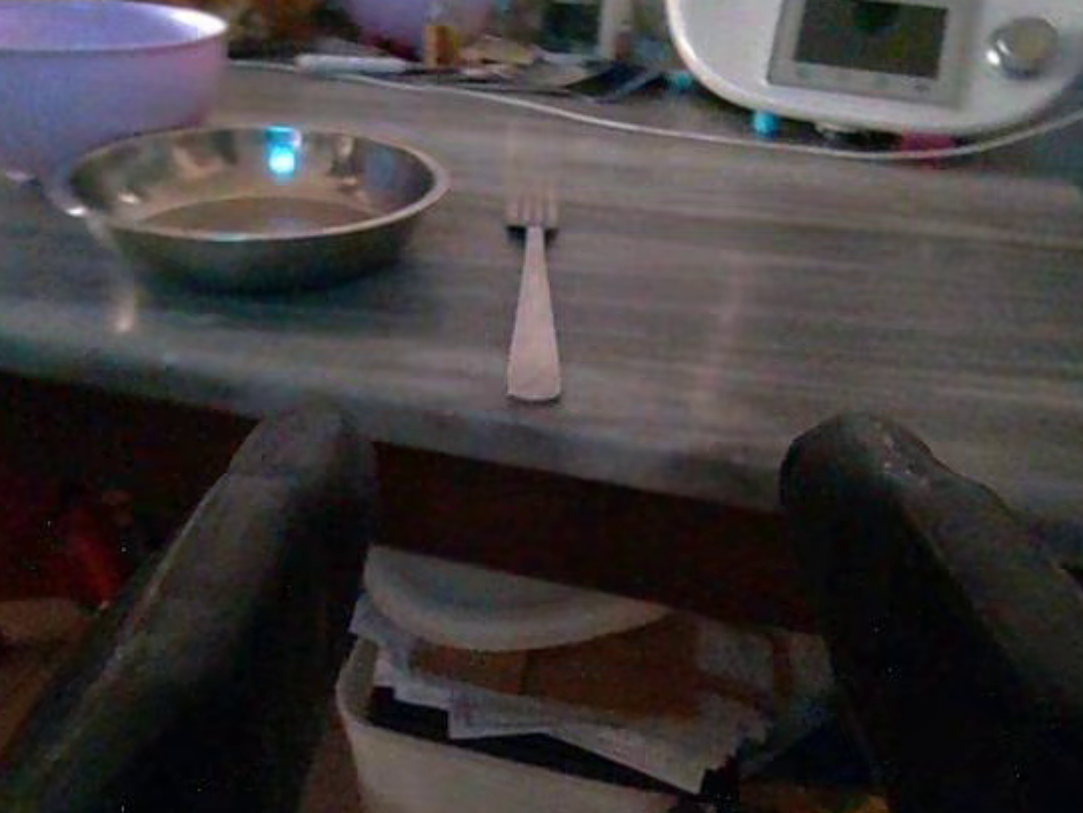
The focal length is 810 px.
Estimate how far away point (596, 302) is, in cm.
30.5
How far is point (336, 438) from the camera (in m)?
0.091
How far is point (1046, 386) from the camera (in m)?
0.273
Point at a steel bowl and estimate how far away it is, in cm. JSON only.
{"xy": [212, 208], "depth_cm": 33.7}
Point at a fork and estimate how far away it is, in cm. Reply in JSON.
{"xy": [532, 204], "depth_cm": 38.8}
